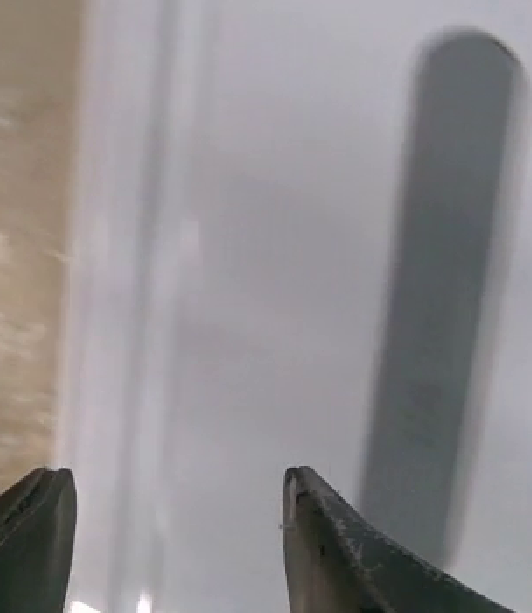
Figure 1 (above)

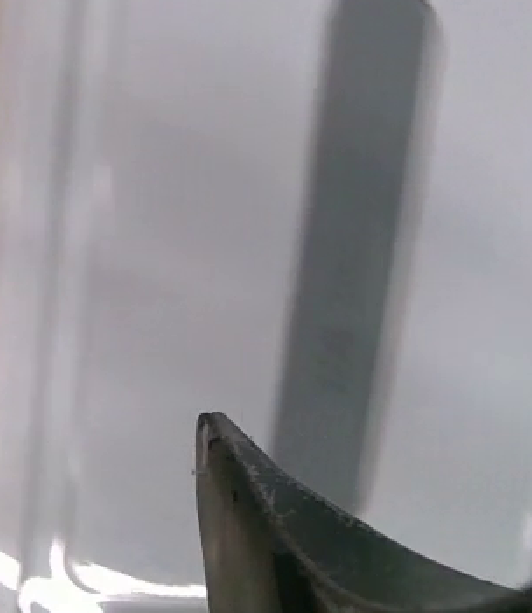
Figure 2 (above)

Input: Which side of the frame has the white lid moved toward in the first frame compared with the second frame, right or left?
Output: Right.
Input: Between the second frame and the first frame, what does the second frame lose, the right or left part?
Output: Left.
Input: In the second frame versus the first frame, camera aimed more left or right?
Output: Right.
